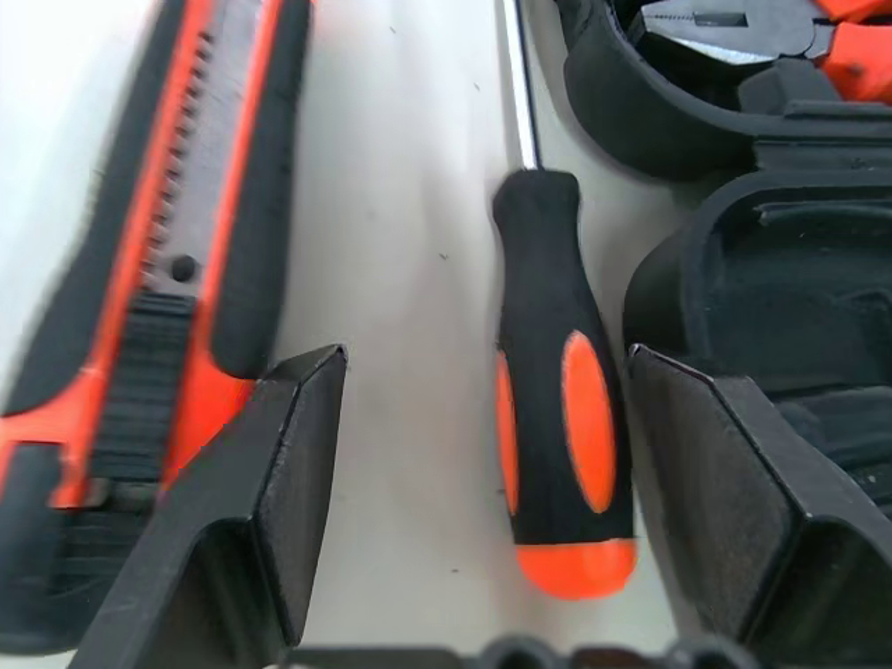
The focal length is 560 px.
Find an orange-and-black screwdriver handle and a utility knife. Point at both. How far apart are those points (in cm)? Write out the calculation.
Orange-and-black screwdriver handle: pixel (559, 417), depth ≈ 10.0 cm
Utility knife: pixel (166, 237), depth ≈ 9.9 cm
Gap across the image ≈ 7.8 cm
Depth gap = 10.0 − 9.9 = 0.1 cm
Straight-line distance = √(gap across the image² + depth gap²) = √(7.8² + 0.1²) = 7.8 cm
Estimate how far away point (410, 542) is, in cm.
10.6
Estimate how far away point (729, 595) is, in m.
0.069
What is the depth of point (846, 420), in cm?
11.2
